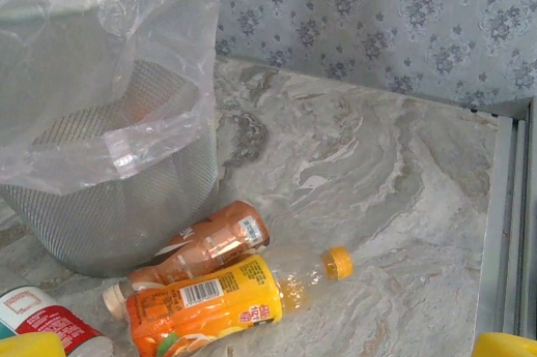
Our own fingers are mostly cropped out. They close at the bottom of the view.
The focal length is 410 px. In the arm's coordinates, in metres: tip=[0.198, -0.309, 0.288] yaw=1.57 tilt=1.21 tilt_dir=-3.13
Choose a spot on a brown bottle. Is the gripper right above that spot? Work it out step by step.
Brown bottle: at (219, 245)
Spot straight below the gripper: below the image
Offset right in the image ≈ -0.051 m
Offset up in the image ≈ 0.193 m
Image right, in the arm's axes = (cos(yaw), sin(yaw)) = (cos(1.57), sin(1.57)) = (0.001, 1.000)
Image up, in the arm's axes = (-sin(yaw), cos(yaw)) = (-1.000, 0.001)
Move = offset right × image right + offset up × image up = -0.051 × (0.001, 1.000) + 0.193 × (-1.000, 0.001) = (-0.193, -0.051) m
Target = tip + move = (0.198, -0.309) + (-0.193, -0.051) = (0.005, -0.360) m
Length of the move = √((-0.193)² + (-0.051)²) = 0.200 m
Lined up (within 0.02 m)? 0.200 ≥ 0.02, so no
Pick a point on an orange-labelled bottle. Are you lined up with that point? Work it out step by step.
Orange-labelled bottle: at (204, 311)
Spot straight below the gripper: below the image
Offset right in the image ≈ -0.058 m
Offset up in the image ≈ 0.125 m
Image right, in the arm's axes = (cos(yaw), sin(yaw)) = (cos(1.57), sin(1.57)) = (0.001, 1.000)
Image up, in the arm's axes = (-sin(yaw), cos(yaw)) = (-1.000, 0.001)
Move = offset right × image right + offset up × image up = -0.058 × (0.001, 1.000) + 0.125 × (-1.000, 0.001) = (-0.125, -0.058) m
Target = tip + move = (0.198, -0.309) + (-0.125, -0.058) = (0.073, -0.367) m
Length of the move = √((-0.125)² + (-0.058)²) = 0.138 m
Lined up (within 0.02 m)? 0.138 ≥ 0.02, so no
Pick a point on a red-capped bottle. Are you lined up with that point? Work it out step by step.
Red-capped bottle: at (22, 317)
Spot straight below the gripper: below the image
Offset right in the image ≈ -0.204 m
Offset up in the image ≈ 0.118 m
Image right, in the arm's axes = (cos(yaw), sin(yaw)) = (cos(1.57), sin(1.57)) = (0.001, 1.000)
Image up, in the arm's axes = (-sin(yaw), cos(yaw)) = (-1.000, 0.001)
Move = offset right × image right + offset up × image up = -0.204 × (0.001, 1.000) + 0.118 × (-1.000, 0.001) = (-0.118, -0.204) m
Target = tip + move = (0.198, -0.309) + (-0.118, -0.204) = (0.080, -0.513) m
Length of the move = √((-0.118)² + (-0.204)²) = 0.236 m
Lined up (within 0.02 m)? 0.236 ≥ 0.02, so no
